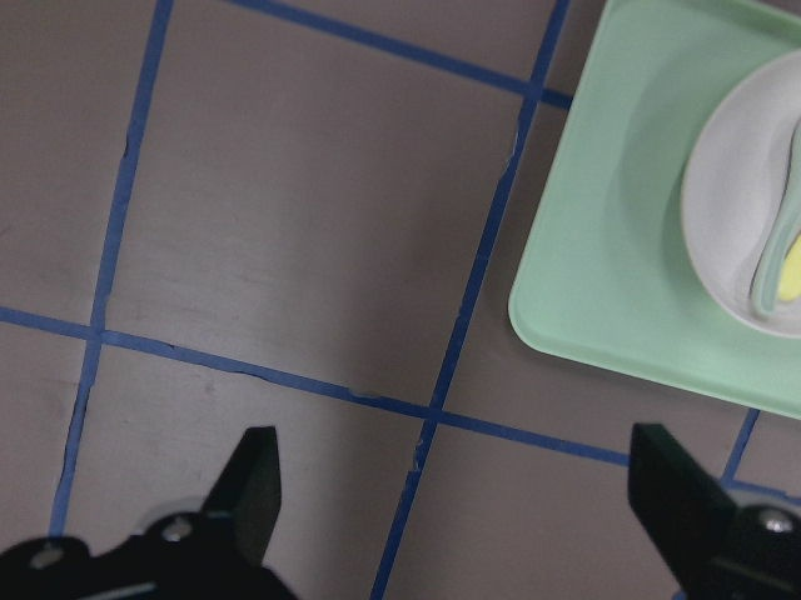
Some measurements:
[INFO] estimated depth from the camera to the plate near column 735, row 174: 0.402 meters
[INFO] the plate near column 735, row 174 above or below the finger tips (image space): above
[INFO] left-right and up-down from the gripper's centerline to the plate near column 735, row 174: 0.206 meters to the right; 0.072 meters up
